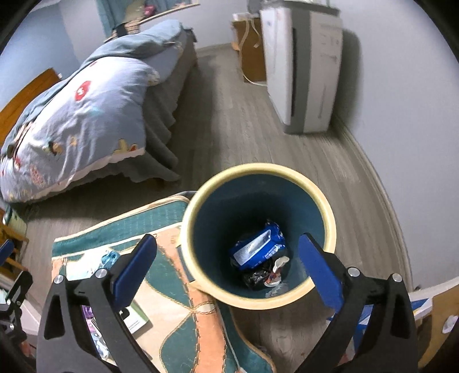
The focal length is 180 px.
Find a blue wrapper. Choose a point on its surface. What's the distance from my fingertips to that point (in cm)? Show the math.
Where the fingertips would meet: at (228, 236), depth ~ 12.9 cm
Blue wrapper: at (247, 254), depth ~ 42.0 cm
Forward = object depth - fingertip depth = 42.0 - 12.9 = 29.1 cm
Right of the fingertips ~ 5.0 cm
Down from the fingertips ~ 12.9 cm
Total distance = sqrt(forward**2 + right**2 + down**2) = sqrt(29.1**2 + 5.0**2 + 12.9**2) = 32.2 cm
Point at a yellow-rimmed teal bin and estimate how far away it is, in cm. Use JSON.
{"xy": [235, 203], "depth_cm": 39.9}
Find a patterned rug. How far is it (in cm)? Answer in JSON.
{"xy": [190, 332], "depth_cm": 21.3}
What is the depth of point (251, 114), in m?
0.89
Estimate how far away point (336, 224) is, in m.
0.50
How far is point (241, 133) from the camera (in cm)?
81.0
